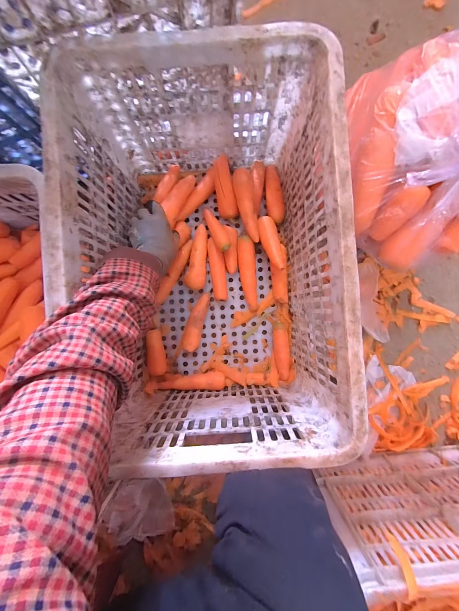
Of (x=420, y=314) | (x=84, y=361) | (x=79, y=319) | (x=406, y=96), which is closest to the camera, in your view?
(x=84, y=361)

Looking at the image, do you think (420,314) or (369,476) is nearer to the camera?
(369,476)

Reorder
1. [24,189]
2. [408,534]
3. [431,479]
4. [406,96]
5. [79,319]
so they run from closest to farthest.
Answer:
[79,319], [406,96], [24,189], [408,534], [431,479]

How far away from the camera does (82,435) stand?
18.1 centimetres

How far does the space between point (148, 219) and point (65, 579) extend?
1.384ft

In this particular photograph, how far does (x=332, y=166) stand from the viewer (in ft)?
0.979

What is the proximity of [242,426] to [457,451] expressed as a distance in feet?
1.732

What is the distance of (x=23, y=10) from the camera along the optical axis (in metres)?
0.268

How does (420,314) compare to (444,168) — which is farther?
(420,314)

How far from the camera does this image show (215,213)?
552 mm

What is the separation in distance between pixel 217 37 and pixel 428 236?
360 mm

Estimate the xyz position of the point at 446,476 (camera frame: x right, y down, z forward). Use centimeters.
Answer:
(41.7, 32.9, 47.4)

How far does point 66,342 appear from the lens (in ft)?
0.735

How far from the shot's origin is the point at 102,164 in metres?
0.394

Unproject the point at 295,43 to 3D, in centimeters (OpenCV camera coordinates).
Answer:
(8.1, -32.1, 30.3)

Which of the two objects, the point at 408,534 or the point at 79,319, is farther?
the point at 408,534

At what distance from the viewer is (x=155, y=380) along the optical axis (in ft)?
1.732

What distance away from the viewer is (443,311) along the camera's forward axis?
557 millimetres

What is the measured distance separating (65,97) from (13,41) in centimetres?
7.0

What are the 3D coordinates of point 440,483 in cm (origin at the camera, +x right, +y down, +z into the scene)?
(39.4, 33.3, 46.1)

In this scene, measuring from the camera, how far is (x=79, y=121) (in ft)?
1.113

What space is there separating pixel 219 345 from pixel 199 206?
0.313m

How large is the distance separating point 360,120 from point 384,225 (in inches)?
5.62
